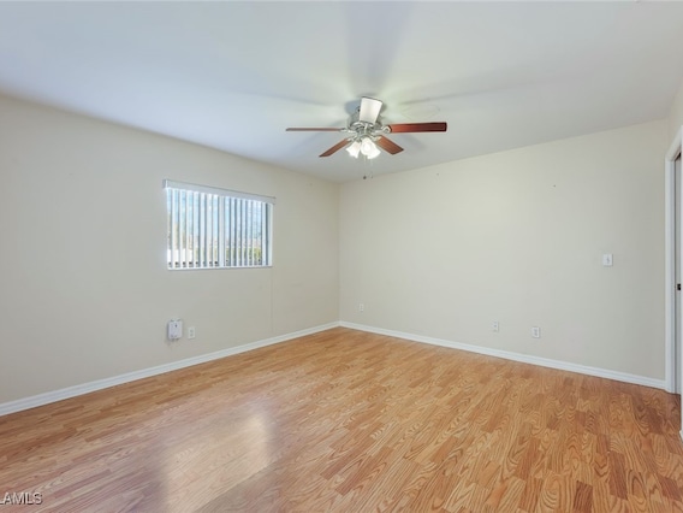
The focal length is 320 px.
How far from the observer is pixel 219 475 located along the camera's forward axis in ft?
6.07

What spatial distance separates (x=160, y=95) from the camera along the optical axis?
2569 millimetres

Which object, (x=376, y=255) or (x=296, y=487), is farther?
(x=376, y=255)

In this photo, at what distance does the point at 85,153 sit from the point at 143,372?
2.16m

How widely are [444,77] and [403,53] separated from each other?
419 mm

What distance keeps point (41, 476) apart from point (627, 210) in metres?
4.97

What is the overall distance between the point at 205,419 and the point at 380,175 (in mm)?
3942

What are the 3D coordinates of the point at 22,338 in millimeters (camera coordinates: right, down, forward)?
(-2582, 666, 2652)

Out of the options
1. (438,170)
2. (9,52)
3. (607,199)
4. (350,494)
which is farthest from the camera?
(438,170)

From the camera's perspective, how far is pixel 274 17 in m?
1.73

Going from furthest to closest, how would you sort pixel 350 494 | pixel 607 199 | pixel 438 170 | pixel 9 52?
pixel 438 170 → pixel 607 199 → pixel 9 52 → pixel 350 494

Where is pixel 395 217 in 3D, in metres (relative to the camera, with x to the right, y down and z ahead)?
(0.82, -0.59, 4.93)

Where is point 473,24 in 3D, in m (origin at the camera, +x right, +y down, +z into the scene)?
(0.72, -1.26, 1.76)

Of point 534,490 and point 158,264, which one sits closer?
point 534,490

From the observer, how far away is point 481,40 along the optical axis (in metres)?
1.88

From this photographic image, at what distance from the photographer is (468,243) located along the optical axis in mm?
4193

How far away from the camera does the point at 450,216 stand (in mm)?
4355

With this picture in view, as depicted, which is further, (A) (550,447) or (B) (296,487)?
(A) (550,447)

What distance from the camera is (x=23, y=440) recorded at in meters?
2.21

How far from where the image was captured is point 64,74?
2262 mm

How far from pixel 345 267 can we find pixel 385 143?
2.98m

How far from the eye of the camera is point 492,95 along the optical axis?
2.51m

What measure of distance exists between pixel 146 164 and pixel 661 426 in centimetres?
493
